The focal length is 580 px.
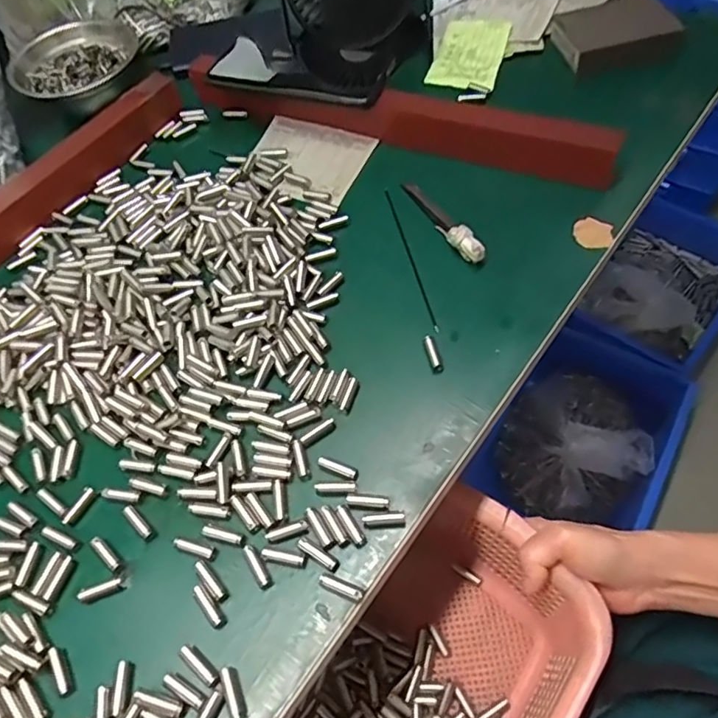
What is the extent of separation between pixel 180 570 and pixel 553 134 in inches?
15.44

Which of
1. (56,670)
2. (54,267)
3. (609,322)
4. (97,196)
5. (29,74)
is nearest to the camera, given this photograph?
(56,670)

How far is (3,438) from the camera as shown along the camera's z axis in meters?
0.394

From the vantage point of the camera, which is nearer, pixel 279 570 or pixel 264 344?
pixel 279 570

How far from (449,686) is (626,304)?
93.0 centimetres

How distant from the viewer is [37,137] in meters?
0.608

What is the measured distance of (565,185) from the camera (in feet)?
1.523

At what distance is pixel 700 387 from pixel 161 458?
1043 millimetres

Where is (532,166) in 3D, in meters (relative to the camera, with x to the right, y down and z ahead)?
(0.140, -0.156, 0.466)

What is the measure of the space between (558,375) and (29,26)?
994 millimetres

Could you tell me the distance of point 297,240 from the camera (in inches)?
17.88

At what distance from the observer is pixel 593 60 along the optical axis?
1.675ft

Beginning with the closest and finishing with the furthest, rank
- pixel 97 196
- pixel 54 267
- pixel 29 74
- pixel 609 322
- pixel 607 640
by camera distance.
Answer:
1. pixel 607 640
2. pixel 54 267
3. pixel 97 196
4. pixel 29 74
5. pixel 609 322

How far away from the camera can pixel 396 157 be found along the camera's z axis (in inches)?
20.13

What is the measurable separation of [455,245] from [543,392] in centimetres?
78.1

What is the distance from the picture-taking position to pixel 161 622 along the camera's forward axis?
12.80 inches

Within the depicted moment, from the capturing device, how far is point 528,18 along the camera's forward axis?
1.872 ft

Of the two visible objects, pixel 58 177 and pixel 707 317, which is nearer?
pixel 58 177

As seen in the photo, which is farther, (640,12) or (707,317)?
(707,317)

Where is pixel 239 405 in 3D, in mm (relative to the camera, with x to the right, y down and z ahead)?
(-80, 31, 388)

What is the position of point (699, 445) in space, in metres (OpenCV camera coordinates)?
(0.674, 0.171, 1.140)

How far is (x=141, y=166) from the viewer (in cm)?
53.2

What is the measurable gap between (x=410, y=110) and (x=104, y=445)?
353 millimetres
